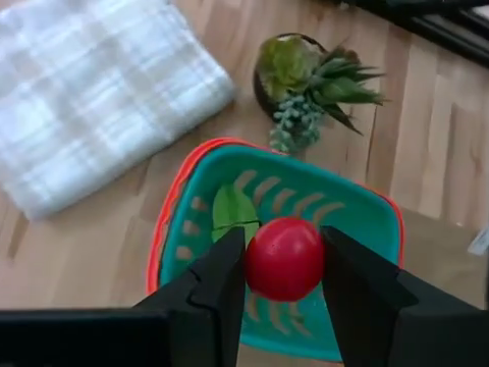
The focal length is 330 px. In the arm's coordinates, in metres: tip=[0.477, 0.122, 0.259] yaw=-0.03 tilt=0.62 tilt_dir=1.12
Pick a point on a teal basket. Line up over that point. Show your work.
Teal basket: at (365, 208)
Where the gripper would land: (288, 243)
Error right in the picture ≈ 0.165 m
Error up in the picture ≈ 0.045 m
Picture right, in the arm's axes = (cos(yaw), sin(yaw)) = (cos(-0.03), sin(-0.03)) = (1.000, -0.030)
Picture up, in the arm's axes = (-sin(yaw), cos(yaw)) = (0.030, 1.000)
Move = error right * picture right + error up * picture up = 0.165 * (1.000, -0.030) + 0.045 * (0.030, 1.000) = (0.166, 0.040) m
Goal = tip + move = (0.477, 0.122) + (0.166, 0.040) = (0.643, 0.162) m
Distance to move = sqrt(0.166^2 + 0.040^2) = 0.171 m
Lined up before moving (within 0.02 m)? 0.171 >= 0.02, so no
